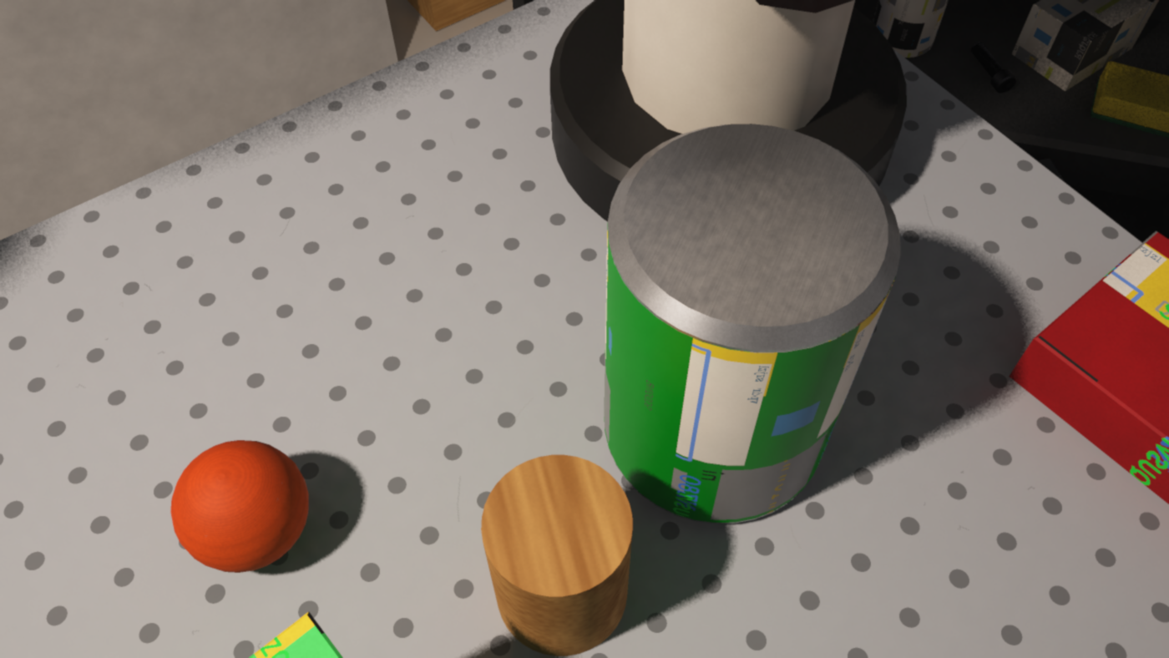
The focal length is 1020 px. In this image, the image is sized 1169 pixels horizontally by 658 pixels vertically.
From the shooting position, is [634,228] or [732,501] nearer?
[634,228]

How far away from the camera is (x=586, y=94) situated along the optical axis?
1.271 feet

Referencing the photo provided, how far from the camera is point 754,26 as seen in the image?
0.328 meters

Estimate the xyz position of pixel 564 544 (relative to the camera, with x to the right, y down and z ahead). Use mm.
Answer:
(-5, 57, 268)

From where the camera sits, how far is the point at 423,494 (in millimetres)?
334

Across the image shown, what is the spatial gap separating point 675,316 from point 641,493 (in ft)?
0.333

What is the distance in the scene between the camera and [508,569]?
0.264m

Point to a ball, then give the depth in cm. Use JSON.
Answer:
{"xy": [240, 506], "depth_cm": 29.1}

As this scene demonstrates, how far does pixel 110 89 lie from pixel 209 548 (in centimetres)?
124.6

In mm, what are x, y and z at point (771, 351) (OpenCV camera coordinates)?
(44, 5, 239)

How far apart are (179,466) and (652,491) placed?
158mm

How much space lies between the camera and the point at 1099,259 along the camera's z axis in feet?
1.265

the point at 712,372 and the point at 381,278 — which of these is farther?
the point at 381,278

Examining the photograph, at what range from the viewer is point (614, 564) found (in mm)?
265

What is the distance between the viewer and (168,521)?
1.079 ft

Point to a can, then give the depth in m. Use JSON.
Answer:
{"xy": [738, 314], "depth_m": 0.239}

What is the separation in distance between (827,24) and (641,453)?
0.156 meters

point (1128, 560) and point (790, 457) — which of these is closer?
point (790, 457)

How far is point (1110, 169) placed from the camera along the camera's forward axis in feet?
4.672
